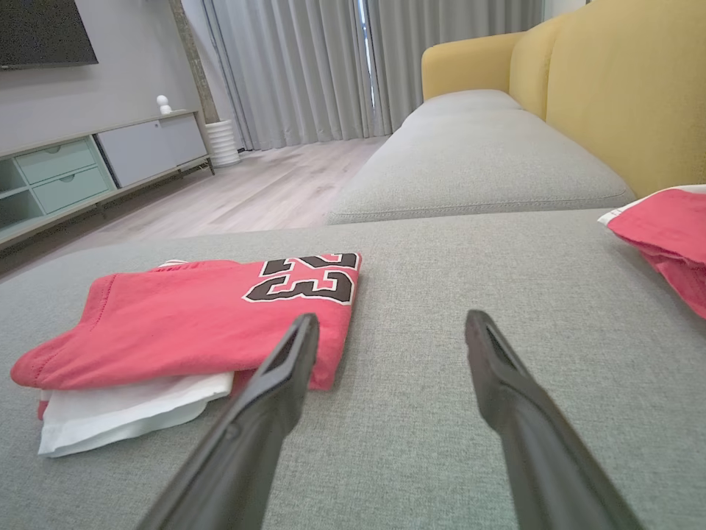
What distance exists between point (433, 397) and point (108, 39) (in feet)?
11.235

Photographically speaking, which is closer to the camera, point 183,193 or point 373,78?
point 183,193

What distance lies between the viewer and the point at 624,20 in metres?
0.685

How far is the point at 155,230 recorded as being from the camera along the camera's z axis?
6.471ft

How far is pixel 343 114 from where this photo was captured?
3703 millimetres

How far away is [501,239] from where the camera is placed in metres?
0.350

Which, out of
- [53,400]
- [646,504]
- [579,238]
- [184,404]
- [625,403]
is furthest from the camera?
[579,238]

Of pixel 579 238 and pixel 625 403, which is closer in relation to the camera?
pixel 625 403

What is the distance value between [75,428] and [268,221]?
5.353 ft

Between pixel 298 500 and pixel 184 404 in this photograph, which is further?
pixel 184 404

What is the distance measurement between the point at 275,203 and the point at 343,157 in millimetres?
1080

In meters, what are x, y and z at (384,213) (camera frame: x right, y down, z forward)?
(0.055, -0.090, 0.635)

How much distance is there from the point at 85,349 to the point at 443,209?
0.506 meters

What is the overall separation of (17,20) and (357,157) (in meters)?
2.044

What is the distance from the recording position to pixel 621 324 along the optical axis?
0.215 meters

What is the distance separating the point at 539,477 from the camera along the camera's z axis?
5.7cm

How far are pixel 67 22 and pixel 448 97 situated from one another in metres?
2.319

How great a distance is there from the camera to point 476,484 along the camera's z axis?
0.502 feet

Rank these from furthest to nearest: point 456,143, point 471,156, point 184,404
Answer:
point 456,143, point 471,156, point 184,404

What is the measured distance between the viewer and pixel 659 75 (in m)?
0.538

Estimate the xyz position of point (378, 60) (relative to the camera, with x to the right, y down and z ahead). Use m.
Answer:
(0.238, -1.850, 3.405)

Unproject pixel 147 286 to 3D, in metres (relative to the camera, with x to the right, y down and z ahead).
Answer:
(-0.166, 0.018, 0.307)

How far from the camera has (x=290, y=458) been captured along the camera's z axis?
0.603ft
